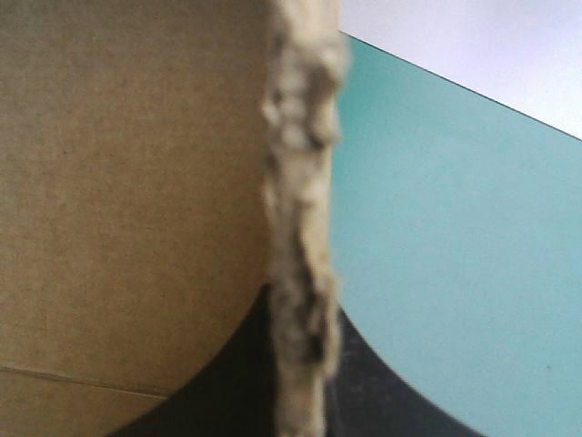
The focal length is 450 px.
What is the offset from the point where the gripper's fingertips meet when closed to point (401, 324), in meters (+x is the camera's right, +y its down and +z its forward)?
(0.086, 0.067, 0.231)

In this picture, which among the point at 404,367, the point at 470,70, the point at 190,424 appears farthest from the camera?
the point at 470,70

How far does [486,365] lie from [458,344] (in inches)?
0.92

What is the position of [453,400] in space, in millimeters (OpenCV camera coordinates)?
(119, 148, 331)

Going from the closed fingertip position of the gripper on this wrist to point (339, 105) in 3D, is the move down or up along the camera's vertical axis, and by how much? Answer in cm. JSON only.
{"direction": "up", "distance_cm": 12.4}

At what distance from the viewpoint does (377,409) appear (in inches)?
2.61

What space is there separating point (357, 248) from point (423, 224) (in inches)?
2.49

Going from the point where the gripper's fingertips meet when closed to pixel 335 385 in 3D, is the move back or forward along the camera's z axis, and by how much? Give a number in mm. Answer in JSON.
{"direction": "back", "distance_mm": 49}

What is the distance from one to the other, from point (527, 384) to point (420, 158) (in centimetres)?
20.2

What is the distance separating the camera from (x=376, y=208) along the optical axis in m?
0.396

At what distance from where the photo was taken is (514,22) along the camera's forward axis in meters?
0.499

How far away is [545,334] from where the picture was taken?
13.93 inches

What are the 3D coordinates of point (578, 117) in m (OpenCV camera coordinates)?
(0.284, -0.078, 0.446)

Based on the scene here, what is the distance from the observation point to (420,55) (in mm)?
475

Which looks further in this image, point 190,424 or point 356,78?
point 356,78

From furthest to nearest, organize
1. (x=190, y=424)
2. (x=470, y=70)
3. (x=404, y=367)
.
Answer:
(x=470, y=70) > (x=404, y=367) > (x=190, y=424)

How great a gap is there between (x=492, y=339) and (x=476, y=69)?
0.890 feet

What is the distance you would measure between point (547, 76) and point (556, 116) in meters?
0.049

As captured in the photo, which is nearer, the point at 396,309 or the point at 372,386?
the point at 372,386

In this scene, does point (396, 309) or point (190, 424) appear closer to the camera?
point (190, 424)

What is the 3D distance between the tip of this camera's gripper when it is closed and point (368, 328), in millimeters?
246

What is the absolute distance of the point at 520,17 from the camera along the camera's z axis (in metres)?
0.501

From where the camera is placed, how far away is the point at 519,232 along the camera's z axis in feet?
1.286

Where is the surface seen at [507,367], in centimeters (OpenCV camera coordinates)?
(16.4, 12.8, 34.2)

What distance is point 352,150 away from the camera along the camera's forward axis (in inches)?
16.66

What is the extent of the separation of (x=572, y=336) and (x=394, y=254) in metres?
0.148

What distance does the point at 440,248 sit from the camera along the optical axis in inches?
15.06
